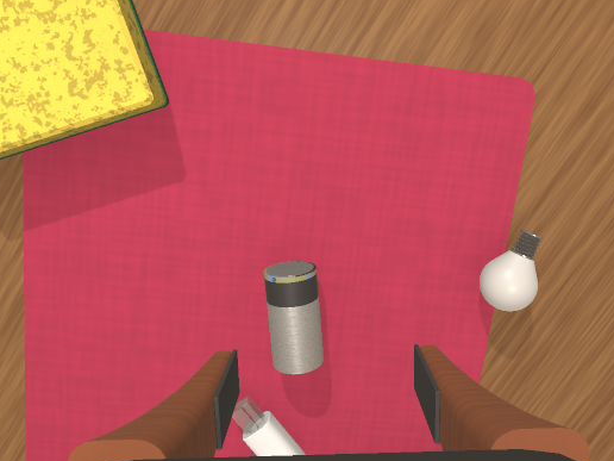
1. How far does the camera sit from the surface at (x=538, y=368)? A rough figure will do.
approx. 26cm
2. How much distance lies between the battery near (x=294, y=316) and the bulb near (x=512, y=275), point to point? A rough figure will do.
approx. 11cm
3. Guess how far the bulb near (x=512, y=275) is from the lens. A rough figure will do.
approx. 22cm
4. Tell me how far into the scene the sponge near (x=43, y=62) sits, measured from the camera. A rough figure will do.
approx. 19cm
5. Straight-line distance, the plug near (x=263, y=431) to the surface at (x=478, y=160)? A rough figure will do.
approx. 18cm
